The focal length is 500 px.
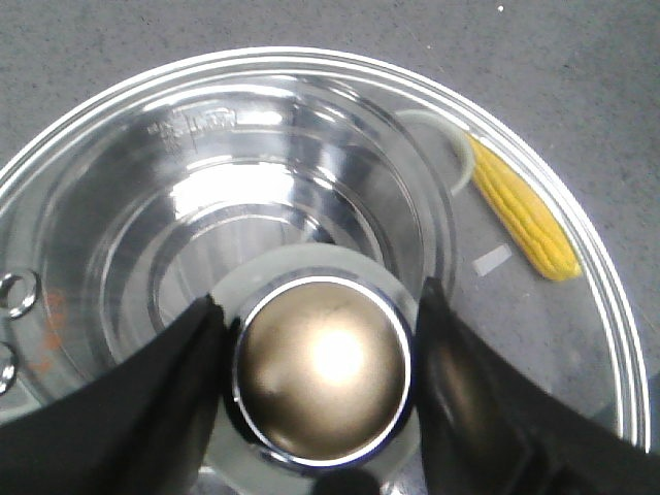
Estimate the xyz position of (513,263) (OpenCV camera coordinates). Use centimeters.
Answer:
(15.0, 3.2, 41.8)

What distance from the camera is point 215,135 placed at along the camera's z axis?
324mm

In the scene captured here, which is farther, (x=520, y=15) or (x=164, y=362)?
(x=520, y=15)

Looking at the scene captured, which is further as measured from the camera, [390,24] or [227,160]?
[390,24]

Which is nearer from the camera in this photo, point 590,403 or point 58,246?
point 58,246

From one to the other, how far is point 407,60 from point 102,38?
30.0cm

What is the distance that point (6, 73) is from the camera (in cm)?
46.5

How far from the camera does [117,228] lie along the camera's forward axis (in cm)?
31.4

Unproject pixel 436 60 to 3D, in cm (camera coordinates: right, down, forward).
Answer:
(10.8, -16.7, 51.6)

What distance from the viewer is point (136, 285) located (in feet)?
1.072

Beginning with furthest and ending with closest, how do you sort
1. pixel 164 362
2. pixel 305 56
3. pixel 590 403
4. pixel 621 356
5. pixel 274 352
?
pixel 590 403
pixel 305 56
pixel 621 356
pixel 274 352
pixel 164 362

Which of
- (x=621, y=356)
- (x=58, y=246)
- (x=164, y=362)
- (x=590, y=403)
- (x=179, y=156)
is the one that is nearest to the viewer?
(x=164, y=362)

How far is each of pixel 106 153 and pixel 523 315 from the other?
1.046ft

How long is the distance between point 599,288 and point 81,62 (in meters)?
0.473

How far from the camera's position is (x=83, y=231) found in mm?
289

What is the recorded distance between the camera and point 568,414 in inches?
3.04

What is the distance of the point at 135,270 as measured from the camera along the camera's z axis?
1.072 ft

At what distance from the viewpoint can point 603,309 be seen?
0.655ft

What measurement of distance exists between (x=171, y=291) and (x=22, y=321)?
0.106 metres

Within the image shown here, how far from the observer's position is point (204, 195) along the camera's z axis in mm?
342

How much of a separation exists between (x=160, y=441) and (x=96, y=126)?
24.1cm

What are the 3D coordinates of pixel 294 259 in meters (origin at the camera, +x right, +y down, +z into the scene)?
(-0.010, 0.009, 0.133)

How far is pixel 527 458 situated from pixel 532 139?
453 mm
